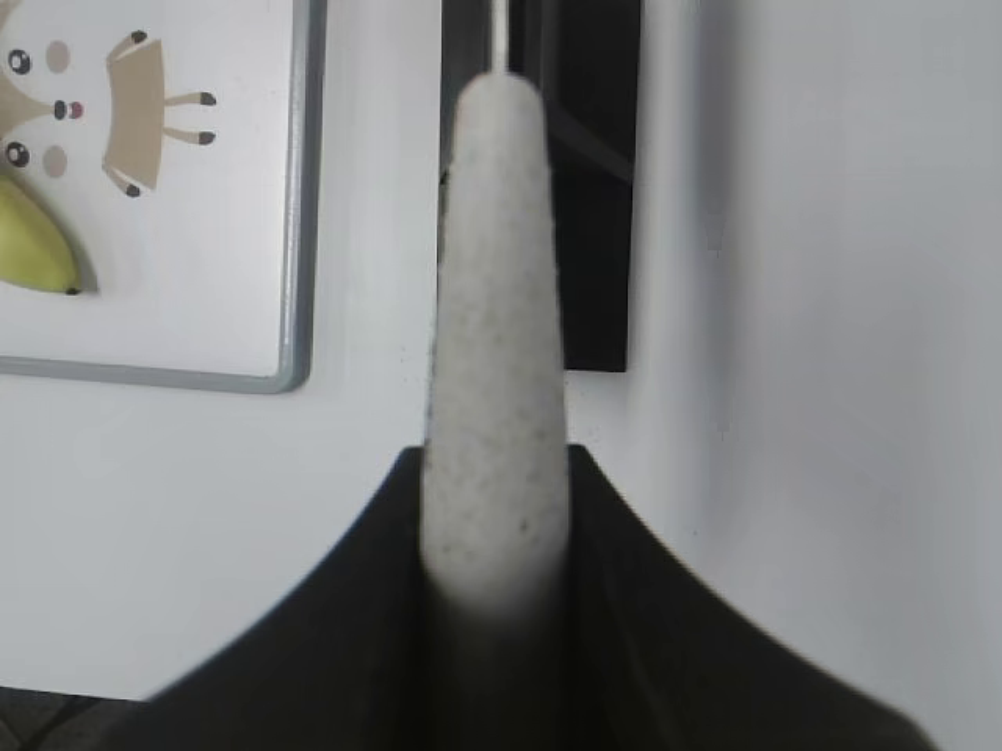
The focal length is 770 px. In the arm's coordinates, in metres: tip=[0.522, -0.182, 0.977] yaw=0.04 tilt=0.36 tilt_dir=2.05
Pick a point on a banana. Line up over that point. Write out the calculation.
Banana: at (36, 257)
Spot straight below the gripper: (496, 508)
Offset right in the picture ≈ -0.211 m
Offset up in the picture ≈ 0.041 m
Picture right, in the arm's axes = (cos(yaw), sin(yaw)) = (cos(0.04), sin(0.04)) = (0.999, 0.040)
Picture up, in the arm's axes = (-sin(yaw), cos(yaw)) = (-0.040, 0.999)
Move = offset right * picture right + offset up * picture up = -0.211 * (0.999, 0.040) + 0.041 * (-0.040, 0.999) = (-0.212, 0.033) m
New position = tip + move = (0.522, -0.182) + (-0.212, 0.033) = (0.310, -0.149) m
Length of the move = sqrt((-0.212)^2 + 0.033^2) = 0.215 m
Already lined up (within 0.02 m)? 0.215 >= 0.02, so no
